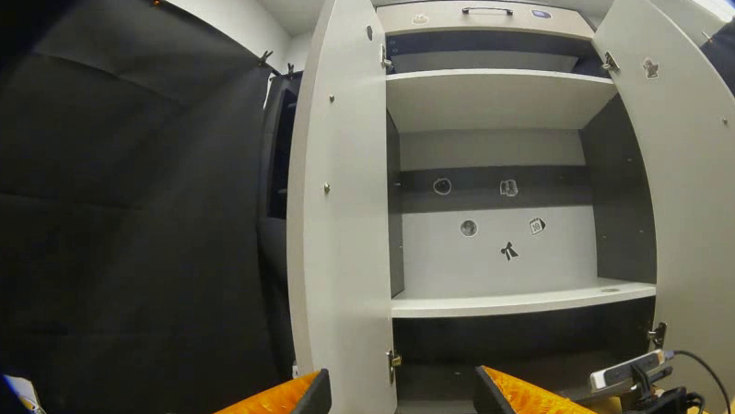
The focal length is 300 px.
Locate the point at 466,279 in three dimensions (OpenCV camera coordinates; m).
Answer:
(0.232, 0.193, 0.644)

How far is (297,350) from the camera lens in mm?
171

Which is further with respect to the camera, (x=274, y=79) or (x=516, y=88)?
(x=274, y=79)

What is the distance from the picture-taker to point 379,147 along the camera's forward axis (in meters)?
0.423

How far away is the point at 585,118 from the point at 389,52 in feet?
1.627

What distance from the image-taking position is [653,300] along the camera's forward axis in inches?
11.53

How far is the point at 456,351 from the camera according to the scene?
0.600 metres

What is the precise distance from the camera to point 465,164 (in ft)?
2.230

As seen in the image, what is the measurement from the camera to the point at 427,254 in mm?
680

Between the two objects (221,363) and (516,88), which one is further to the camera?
(221,363)

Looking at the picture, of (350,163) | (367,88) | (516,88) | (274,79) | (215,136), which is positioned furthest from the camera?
(274,79)

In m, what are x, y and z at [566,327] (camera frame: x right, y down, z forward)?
(0.474, 0.320, 0.530)

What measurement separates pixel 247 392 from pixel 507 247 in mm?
847

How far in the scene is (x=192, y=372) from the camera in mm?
516

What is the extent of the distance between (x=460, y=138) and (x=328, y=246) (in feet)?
1.910

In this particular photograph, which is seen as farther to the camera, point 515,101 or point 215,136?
point 215,136

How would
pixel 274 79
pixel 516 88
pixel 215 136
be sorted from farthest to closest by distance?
1. pixel 274 79
2. pixel 215 136
3. pixel 516 88

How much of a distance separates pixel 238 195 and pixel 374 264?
62.5cm

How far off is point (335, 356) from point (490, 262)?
1.750ft

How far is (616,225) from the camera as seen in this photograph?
17.93 inches

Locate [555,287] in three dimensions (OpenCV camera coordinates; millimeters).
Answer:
(447, 208, 573)

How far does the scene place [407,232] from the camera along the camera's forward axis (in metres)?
0.701

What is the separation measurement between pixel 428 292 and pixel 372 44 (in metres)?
0.613
